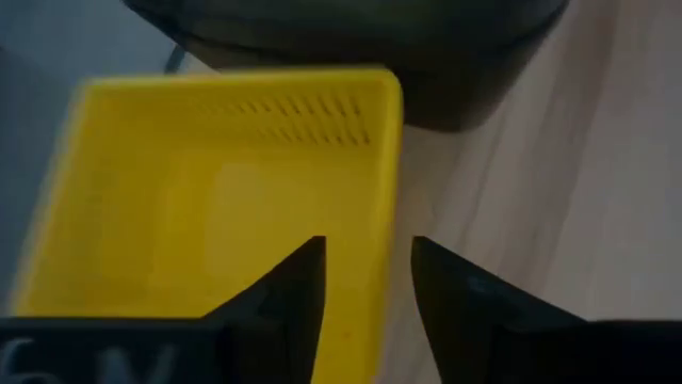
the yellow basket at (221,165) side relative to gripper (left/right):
Left.
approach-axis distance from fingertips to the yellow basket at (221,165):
141 mm.
